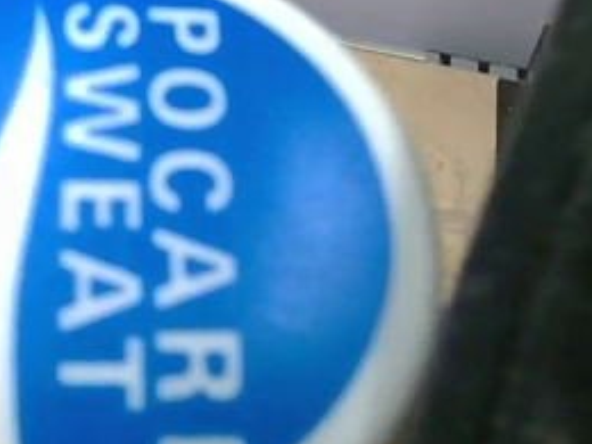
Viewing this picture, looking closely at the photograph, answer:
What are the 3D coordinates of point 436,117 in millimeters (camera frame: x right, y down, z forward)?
(95, -72, 645)

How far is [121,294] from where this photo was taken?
1.39 inches

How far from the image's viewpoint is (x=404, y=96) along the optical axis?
0.65 metres

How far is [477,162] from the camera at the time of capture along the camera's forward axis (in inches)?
24.44

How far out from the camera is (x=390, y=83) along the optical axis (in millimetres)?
662

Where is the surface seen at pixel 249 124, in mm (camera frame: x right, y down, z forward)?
(-2, -4, 39)

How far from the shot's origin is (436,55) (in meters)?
0.72

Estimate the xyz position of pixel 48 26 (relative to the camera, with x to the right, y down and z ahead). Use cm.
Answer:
(-1.1, -0.9, 3.8)

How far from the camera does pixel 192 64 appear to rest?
3.9 centimetres

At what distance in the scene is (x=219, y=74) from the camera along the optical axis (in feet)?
0.13

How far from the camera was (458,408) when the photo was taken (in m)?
0.04

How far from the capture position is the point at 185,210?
3.7 centimetres
